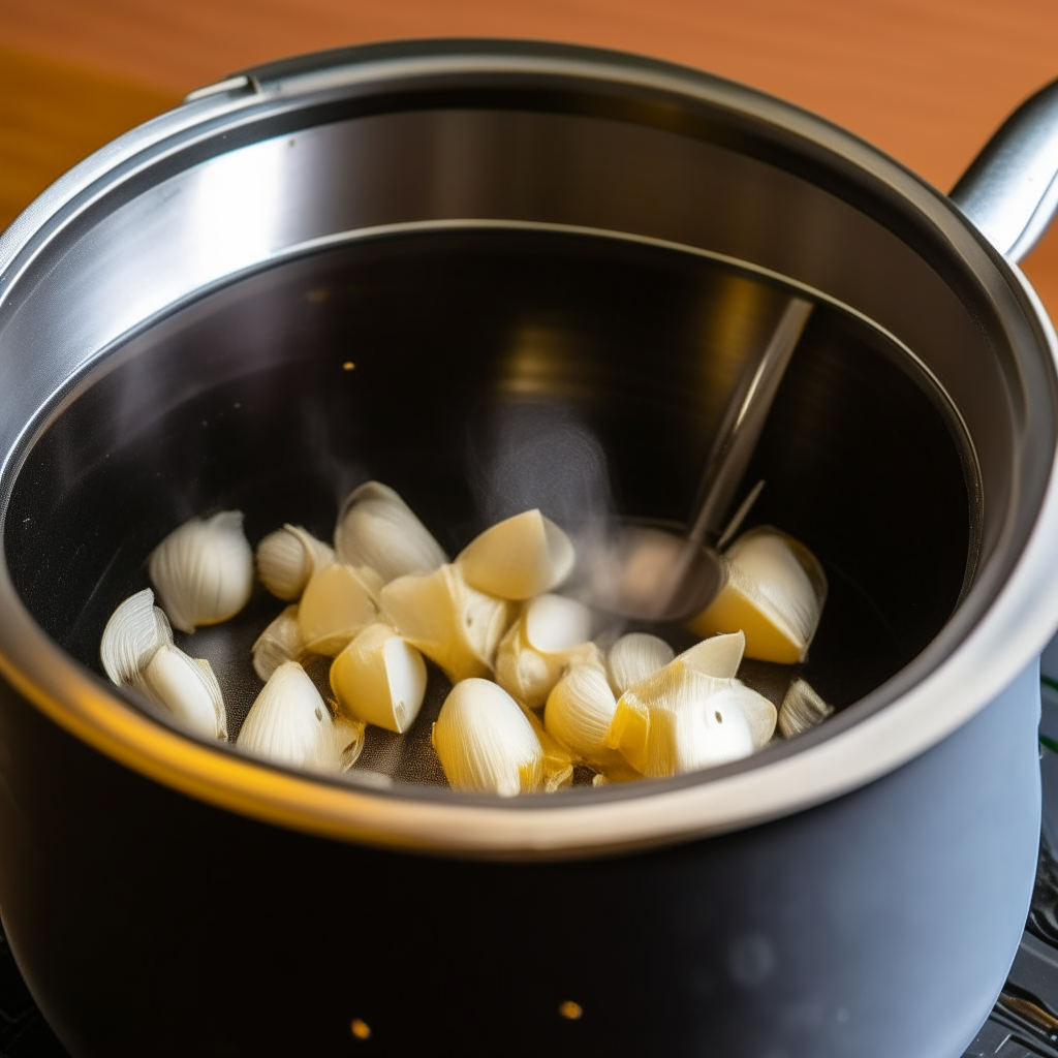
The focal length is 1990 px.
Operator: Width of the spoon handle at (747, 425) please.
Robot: 8 millimetres
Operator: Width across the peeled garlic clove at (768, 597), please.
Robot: 20 millimetres
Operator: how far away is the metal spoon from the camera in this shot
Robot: 400 millimetres
